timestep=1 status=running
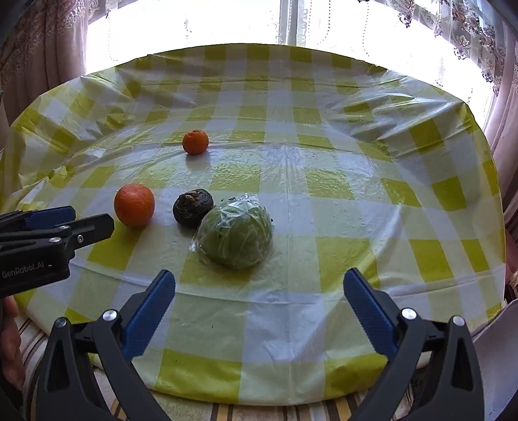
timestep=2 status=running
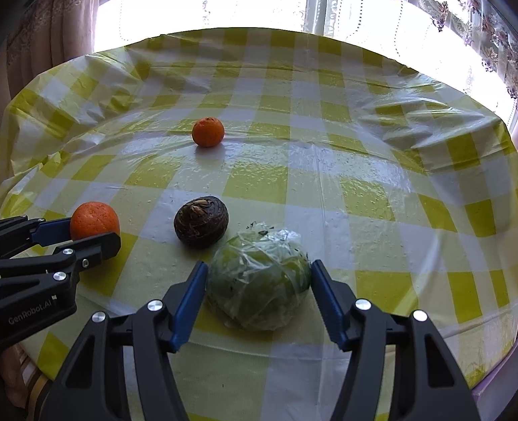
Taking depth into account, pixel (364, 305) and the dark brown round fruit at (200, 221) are 10.8 cm apart.
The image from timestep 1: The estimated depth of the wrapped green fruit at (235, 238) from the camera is 14.9 cm.
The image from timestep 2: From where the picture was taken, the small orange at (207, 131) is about 21.7 cm away.
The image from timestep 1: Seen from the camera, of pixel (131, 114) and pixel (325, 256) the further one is pixel (131, 114).
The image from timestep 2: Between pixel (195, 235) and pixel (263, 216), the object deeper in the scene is pixel (263, 216).
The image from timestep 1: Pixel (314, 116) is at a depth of 38.9 cm.
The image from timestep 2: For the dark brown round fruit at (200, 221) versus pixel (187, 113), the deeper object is pixel (187, 113).
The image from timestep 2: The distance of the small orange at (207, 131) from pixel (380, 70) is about 45.5 cm.
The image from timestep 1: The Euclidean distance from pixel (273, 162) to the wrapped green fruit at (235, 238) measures 15.1 cm.
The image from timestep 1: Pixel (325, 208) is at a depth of 21.2 cm.
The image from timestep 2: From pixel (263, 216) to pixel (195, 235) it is 5.9 cm.
